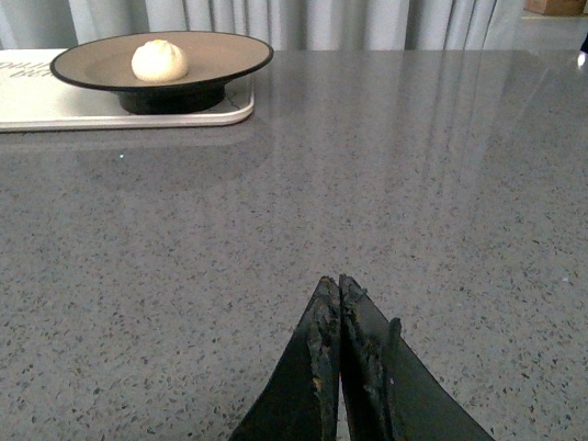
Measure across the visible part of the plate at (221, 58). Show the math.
True size ≈ 18.5 cm
Edges: (53, 72), (249, 72)
Size in the image = 249 − 53 = 196 px
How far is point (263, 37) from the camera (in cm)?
66.3
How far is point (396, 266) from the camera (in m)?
0.253
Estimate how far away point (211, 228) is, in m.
0.283
